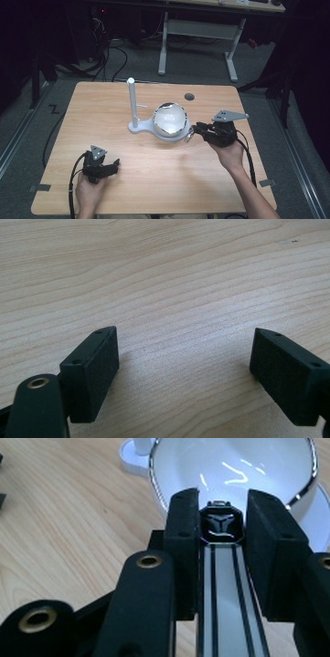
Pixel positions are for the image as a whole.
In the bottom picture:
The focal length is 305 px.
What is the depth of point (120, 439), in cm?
40.2
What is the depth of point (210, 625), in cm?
7.1
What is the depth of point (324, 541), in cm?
27.5
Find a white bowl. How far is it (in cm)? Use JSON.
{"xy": [231, 456], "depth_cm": 29.9}
